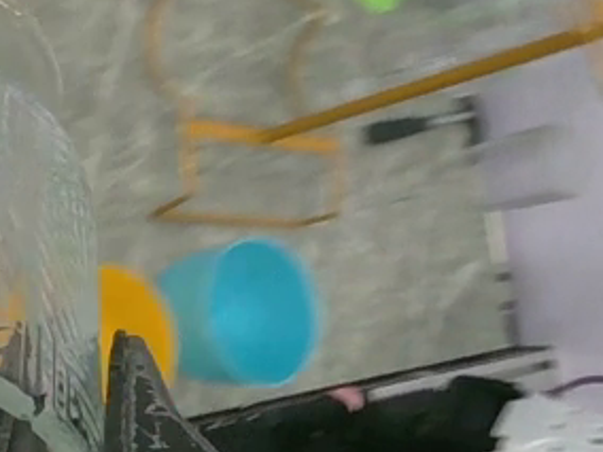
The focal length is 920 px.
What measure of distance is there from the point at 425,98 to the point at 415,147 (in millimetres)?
53

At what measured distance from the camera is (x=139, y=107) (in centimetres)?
67.9

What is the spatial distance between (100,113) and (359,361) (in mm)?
317

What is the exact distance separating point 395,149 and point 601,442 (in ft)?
1.119

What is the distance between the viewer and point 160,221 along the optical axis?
0.678m

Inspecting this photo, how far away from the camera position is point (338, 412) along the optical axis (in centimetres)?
76.3

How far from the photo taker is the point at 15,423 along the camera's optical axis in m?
0.099

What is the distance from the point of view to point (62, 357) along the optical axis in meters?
0.116

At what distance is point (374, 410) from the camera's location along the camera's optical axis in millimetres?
761

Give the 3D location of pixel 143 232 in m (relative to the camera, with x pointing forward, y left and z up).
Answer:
(0.666, 0.117, -0.005)

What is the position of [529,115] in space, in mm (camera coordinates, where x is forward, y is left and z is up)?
(1002, -226, 113)

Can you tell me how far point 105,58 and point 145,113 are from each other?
0.051 m

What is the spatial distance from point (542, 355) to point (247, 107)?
0.434 meters

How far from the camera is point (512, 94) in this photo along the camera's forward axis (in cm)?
101.4

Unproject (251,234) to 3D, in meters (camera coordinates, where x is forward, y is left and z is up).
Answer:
(0.740, 0.043, -0.007)

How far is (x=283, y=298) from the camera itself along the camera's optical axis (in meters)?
0.555

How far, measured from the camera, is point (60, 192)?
144 mm

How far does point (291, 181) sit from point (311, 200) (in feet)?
0.084
